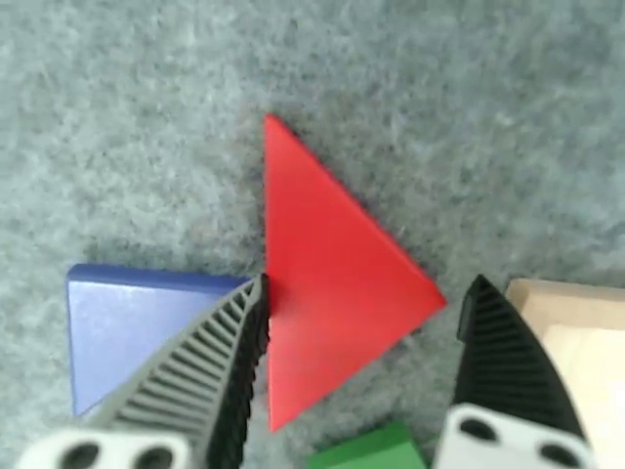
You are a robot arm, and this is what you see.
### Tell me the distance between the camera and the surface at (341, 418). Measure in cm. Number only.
16.1

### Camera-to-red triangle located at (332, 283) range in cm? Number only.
12.9

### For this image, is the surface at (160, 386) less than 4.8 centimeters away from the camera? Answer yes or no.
no

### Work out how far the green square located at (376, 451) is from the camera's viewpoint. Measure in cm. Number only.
15.2

